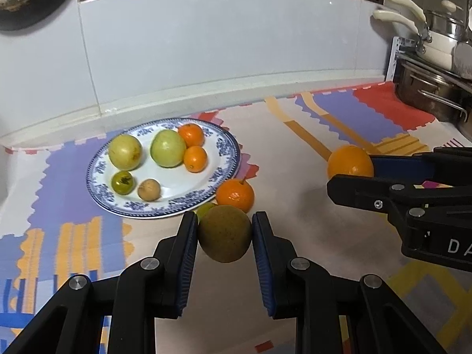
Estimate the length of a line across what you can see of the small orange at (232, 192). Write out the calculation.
Real span ≈ 3.9 cm
Edges: (217, 188), (254, 199)
Apparent span = √((254 − 217)² + (199 − 188)²) = 39 px
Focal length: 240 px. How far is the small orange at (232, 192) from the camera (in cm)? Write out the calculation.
Distance = focal length × real span ÷ apparent span = 240 × 3.9 ÷ 39 = 24.0 cm
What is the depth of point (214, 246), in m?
0.11
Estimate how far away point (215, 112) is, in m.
0.44
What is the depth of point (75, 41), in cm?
30.6
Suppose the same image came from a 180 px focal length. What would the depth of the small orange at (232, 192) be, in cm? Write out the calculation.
Distance = focal length × real span ÷ apparent span = 180 × 3.9 ÷ 39 = 18.0 cm
